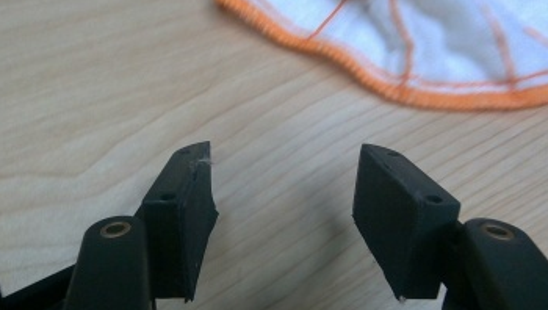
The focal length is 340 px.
What distance separates the spot at pixel (129, 82) from the camera? Roughly is fine.
=> 14 centimeters or so.
The spot at pixel (216, 66) nearer to the lens than the spot at pixel (155, 259)? Yes or no?
=> no
Estimate the distance from the camera to the spot at pixel (340, 99). Roughly is fine.
=> Its depth is about 14 centimeters.
how far is the spot at pixel (425, 83) from the spot at pixel (340, 99) in real life
Roughly is fine.
=> roughly 4 centimeters
does the camera sit more than 6 centimeters from the spot at pixel (525, 155)
Yes or no?
=> yes
What distance separates the spot at pixel (337, 104) from the spot at pixel (525, 155)? Roughly is fine.
=> Around 7 centimeters.
